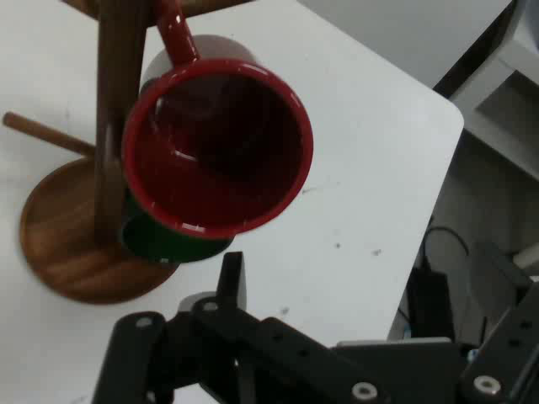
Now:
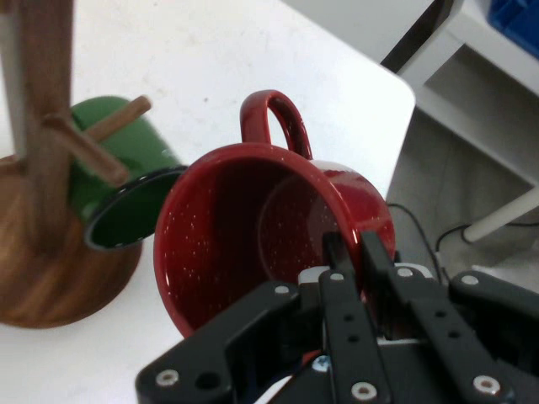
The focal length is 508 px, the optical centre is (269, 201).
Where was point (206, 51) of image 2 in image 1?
hidden
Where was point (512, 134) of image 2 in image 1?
out of view
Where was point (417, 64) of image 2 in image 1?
[468, 89]
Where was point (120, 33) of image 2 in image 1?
hidden
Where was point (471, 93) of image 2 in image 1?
[522, 119]
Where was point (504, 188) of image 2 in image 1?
out of view
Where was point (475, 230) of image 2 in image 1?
[523, 257]
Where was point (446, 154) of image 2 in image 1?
[496, 179]
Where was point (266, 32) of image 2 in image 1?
[326, 57]
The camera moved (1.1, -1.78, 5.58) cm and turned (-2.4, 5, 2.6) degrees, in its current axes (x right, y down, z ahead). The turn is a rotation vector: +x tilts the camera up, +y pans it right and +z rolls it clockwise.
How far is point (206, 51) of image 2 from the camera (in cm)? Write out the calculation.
Match in image 1: hidden, so can't triangulate
Depth: about 55.5 cm
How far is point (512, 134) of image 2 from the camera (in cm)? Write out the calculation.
Match in image 1: out of view, so can't triangulate
Depth: about 123.4 cm
